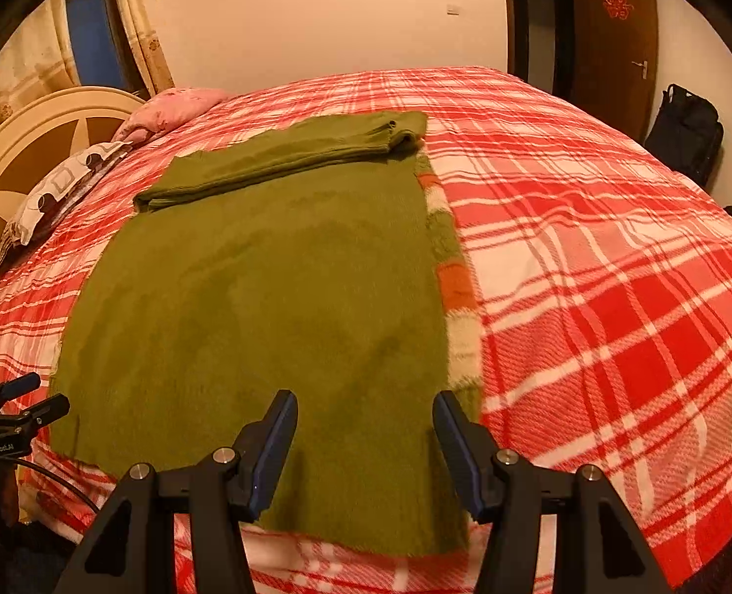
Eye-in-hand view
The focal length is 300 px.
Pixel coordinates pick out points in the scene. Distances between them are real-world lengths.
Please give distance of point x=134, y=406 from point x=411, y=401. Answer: 18.2 cm.
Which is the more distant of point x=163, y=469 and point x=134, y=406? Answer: Point x=134, y=406.
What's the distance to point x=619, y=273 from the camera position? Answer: 14.3 cm.
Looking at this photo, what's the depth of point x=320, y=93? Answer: 72.5 cm.
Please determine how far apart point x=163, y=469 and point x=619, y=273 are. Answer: 30.7 cm.
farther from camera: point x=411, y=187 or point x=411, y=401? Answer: Point x=411, y=187.
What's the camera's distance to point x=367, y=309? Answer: 16.8 cm.
